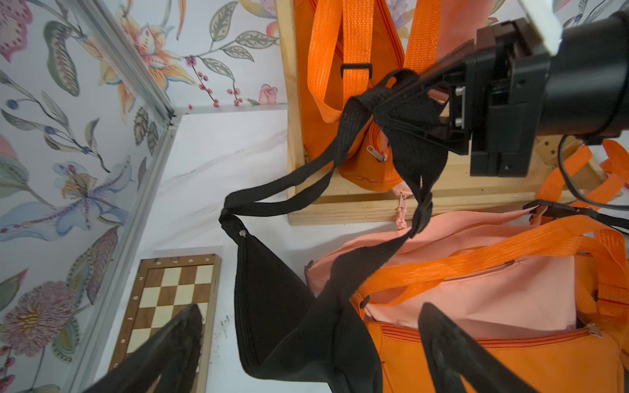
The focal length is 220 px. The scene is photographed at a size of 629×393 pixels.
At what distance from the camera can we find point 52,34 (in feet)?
1.143

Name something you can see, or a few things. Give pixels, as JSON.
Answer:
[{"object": "black bag", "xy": [265, 292]}]

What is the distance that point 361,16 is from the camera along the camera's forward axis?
17.2 centimetres

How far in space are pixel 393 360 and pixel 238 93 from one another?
596 mm

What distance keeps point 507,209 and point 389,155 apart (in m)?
0.310

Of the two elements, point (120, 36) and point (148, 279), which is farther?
point (120, 36)

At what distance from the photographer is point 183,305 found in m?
0.319

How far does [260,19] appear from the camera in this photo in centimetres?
44.1

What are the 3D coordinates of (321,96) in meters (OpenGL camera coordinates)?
(0.010, 0.085, -0.211)

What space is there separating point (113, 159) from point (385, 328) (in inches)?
22.32

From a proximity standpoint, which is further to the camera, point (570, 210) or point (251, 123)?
point (251, 123)

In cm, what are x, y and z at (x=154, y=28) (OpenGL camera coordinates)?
(-31.5, 30.6, -44.2)

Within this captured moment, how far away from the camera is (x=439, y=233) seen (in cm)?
37.4

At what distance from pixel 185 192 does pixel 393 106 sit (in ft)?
1.387

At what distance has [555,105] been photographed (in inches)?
4.61

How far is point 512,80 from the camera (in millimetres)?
107

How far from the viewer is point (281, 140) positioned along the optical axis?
510 millimetres

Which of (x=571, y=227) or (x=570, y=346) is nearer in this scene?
(x=570, y=346)
